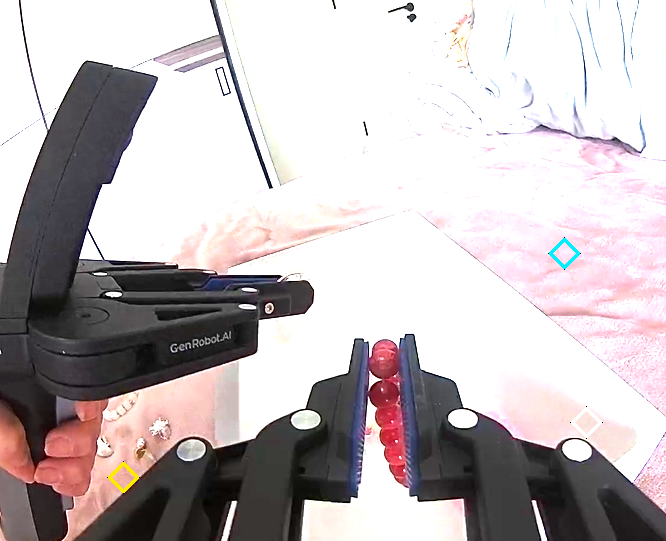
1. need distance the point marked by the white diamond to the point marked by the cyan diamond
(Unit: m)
0.279 m
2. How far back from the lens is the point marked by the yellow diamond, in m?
0.262 m
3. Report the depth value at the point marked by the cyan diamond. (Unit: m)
0.354 m
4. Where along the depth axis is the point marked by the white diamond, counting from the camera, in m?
0.131 m
